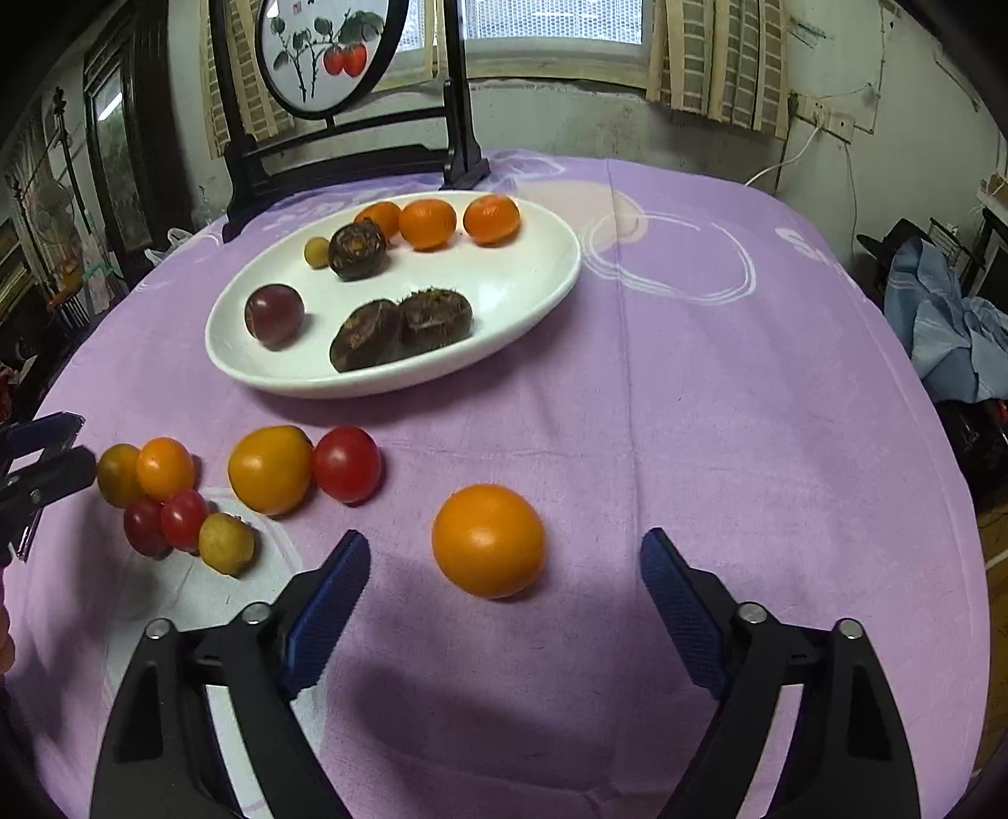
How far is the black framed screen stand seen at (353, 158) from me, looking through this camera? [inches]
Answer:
Around 14.7 inches.
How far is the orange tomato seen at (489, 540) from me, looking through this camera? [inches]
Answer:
Around 4.4 inches.
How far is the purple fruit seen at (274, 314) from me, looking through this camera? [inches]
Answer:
Around 7.5 inches.
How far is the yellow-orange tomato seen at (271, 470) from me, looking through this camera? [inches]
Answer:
Around 5.3 inches.
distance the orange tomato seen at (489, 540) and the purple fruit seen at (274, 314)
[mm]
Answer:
Straight line: 183 millimeters.
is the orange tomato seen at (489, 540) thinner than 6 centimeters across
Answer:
Yep
